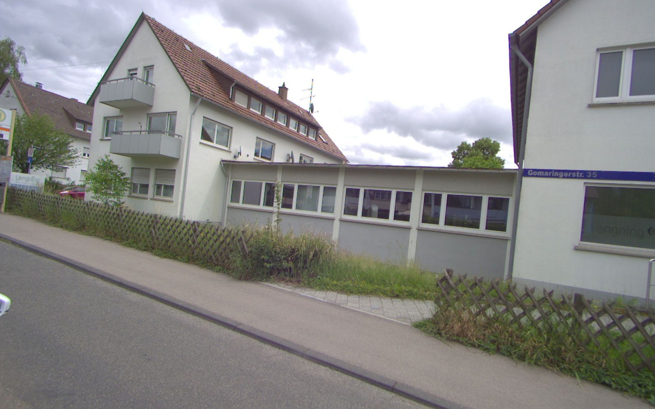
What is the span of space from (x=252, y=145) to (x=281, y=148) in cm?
289

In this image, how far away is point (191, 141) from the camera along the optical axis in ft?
57.3

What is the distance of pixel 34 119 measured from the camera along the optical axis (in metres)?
33.3

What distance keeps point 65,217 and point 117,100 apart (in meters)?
10.6

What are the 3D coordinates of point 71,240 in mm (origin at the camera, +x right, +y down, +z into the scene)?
(-6179, 833, 8287)

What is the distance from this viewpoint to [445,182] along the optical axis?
45.0 feet

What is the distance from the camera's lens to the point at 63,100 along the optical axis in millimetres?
44351

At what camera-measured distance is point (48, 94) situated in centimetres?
4301

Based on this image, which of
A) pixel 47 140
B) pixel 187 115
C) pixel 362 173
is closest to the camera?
pixel 362 173

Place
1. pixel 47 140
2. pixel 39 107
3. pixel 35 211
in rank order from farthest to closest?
pixel 39 107 > pixel 47 140 > pixel 35 211

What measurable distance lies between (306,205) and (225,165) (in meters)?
5.68

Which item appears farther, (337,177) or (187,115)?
(187,115)

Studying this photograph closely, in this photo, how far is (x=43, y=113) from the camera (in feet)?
131

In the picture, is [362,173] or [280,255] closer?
[280,255]

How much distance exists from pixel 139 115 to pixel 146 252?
14.3m

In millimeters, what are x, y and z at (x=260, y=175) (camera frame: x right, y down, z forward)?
(-3628, -1499, 18553)

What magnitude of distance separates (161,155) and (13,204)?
616cm

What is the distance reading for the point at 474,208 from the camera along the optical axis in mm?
21236

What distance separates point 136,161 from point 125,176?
1.21 meters

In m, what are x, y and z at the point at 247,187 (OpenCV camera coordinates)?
(-4.94, -1.04, 21.28)

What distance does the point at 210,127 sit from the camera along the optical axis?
2217 cm

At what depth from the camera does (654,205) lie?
357 inches

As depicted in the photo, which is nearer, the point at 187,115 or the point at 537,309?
the point at 537,309
